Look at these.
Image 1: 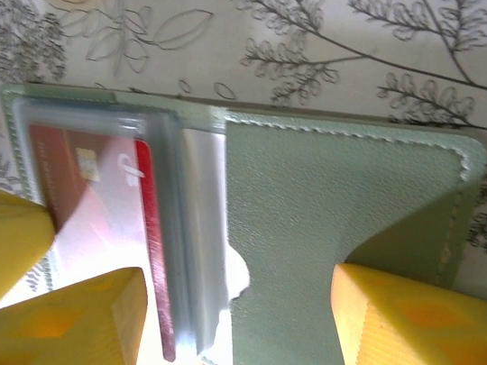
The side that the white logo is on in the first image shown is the left.
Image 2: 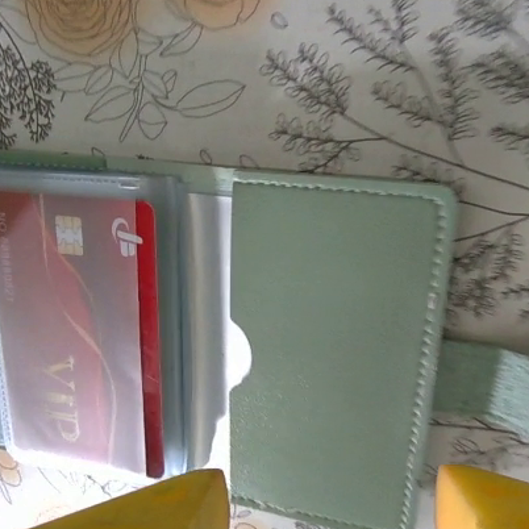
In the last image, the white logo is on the left.
